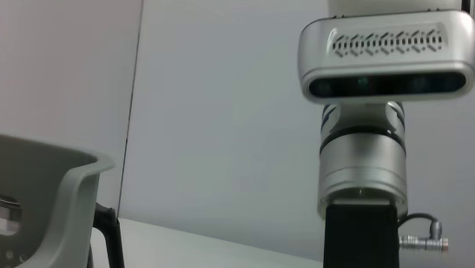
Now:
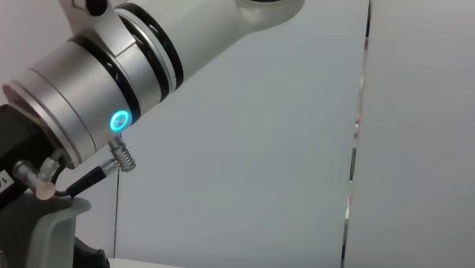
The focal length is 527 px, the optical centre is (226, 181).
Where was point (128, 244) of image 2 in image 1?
[132, 204]
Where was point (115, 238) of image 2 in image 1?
[120, 199]
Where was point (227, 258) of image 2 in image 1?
[232, 227]
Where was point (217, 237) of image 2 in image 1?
[223, 205]
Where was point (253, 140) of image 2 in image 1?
[267, 109]
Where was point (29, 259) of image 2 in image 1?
[55, 212]
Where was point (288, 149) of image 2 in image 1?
[303, 120]
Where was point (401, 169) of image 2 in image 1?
[416, 149]
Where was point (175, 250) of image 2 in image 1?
[180, 214]
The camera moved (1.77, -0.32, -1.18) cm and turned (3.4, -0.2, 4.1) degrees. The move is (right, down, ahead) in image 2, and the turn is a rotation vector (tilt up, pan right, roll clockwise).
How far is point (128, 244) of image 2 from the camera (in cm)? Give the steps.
Match in image 1: (132, 204)
Lens distortion: small
Without the rotation = (132, 204) rotated by (-3.4, 0.2, -4.1) degrees = (136, 242)
Parallax in x = 136 − 128 = 8 px, too small to triangulate
Depth by eye ≈ 91.5 cm
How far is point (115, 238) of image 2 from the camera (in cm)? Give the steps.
Match in image 1: (120, 199)
Lens distortion: small
Without the rotation = (120, 199) rotated by (-3.4, 0.2, -4.1) degrees = (124, 238)
Parallax in x = 124 − 115 = 9 px, too small to triangulate
Depth by eye ≈ 91.6 cm
